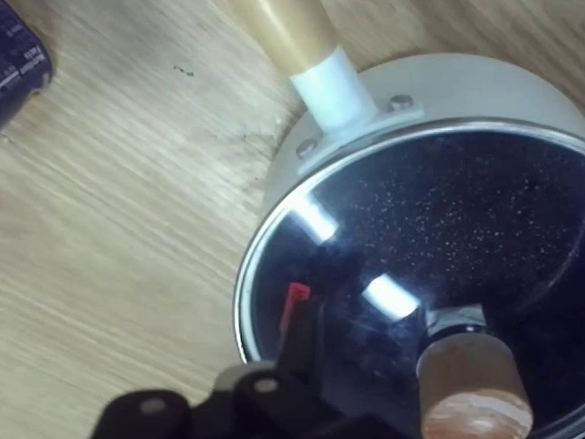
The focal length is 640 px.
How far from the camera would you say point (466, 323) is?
0.23m

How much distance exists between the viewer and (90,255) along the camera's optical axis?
336mm

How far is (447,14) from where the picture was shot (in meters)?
0.26

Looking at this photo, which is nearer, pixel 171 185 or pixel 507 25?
pixel 507 25

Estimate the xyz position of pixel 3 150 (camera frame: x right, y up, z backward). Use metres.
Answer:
(-0.127, 0.031, -0.309)

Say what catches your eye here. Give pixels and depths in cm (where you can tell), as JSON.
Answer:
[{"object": "cylindrical knob", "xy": [470, 379], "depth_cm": 20.5}, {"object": "lid", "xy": [468, 253]}, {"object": "table", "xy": [85, 280], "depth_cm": 34.5}]

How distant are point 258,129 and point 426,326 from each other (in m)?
0.12

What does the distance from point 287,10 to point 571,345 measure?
171 mm

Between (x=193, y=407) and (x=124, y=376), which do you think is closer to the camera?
(x=193, y=407)

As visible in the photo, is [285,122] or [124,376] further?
[124,376]

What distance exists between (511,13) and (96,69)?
0.568 feet

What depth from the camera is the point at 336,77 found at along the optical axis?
196mm

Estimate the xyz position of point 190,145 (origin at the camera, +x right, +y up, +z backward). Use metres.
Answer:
(-0.045, 0.033, -0.298)

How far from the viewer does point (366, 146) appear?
7.58 inches

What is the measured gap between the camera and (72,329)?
0.36 m

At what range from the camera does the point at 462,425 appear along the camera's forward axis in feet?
0.68

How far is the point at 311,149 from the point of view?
0.21 m

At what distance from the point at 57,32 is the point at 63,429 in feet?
0.81
